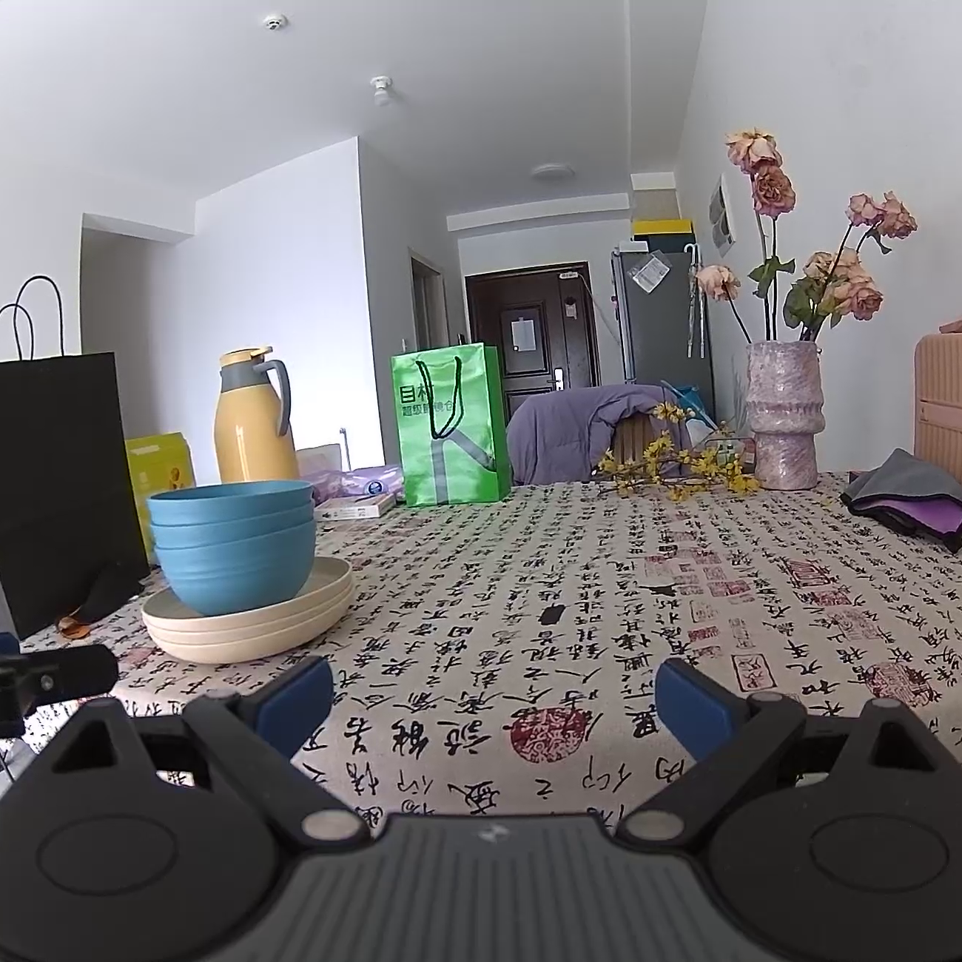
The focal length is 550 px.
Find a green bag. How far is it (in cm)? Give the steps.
Location: (451, 422)
Endpoints: (398, 432), (504, 420)
Span in pixels = √((504 - 398)² + (432 - 420)²) = 107 px
True span ≈ 19.1 cm
Distance = focal length · true span / span in pixels = 550 · 19.1 / 107 = 98.2 cm
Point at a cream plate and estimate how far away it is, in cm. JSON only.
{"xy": [163, 602], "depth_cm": 45.1}
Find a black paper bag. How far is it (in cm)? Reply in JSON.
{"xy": [35, 462], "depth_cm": 49.7}
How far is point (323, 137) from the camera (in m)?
2.68
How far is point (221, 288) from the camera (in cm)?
320.0
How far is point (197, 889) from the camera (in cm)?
4.1
